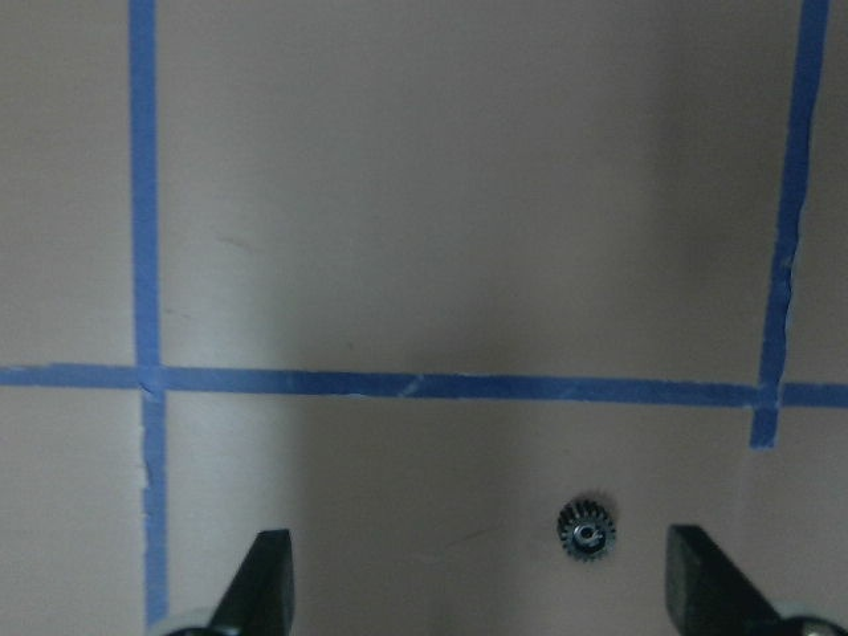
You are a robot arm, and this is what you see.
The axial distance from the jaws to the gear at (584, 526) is 82 mm.
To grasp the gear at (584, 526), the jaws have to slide right.
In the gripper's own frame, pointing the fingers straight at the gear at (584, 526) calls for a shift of 50 mm right and 34 mm down.
